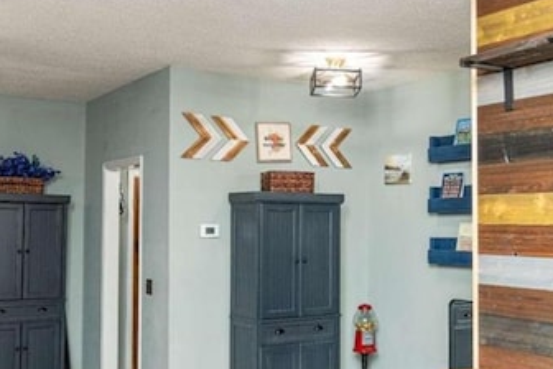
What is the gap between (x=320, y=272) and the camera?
520 cm

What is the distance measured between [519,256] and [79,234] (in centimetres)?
466

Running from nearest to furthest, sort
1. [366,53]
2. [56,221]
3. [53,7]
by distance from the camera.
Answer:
[53,7], [366,53], [56,221]

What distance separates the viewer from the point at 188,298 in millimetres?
5073

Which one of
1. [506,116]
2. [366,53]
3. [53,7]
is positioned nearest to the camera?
[506,116]

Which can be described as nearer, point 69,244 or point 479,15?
point 479,15

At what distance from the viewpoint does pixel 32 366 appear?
6115 mm

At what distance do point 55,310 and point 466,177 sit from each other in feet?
11.9

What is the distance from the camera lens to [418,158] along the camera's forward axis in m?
5.44

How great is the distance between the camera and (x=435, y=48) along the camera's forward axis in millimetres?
4519

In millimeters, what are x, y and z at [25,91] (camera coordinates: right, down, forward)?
(-2095, -770, 6304)

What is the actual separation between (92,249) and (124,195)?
56cm

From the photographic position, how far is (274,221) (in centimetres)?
502

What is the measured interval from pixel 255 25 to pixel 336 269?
199 cm

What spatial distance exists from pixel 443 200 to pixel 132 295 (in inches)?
119

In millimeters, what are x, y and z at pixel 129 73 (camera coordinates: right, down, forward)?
(-1069, -805, 5451)

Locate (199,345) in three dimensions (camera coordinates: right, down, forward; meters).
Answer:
(-0.54, 1.14, 5.11)

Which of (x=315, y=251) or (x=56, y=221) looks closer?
(x=315, y=251)

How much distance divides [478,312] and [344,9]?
1.66 metres

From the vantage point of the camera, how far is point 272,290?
4.97m

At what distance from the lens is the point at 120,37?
442 centimetres

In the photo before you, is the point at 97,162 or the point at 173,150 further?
the point at 97,162

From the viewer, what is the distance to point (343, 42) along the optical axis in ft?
14.5
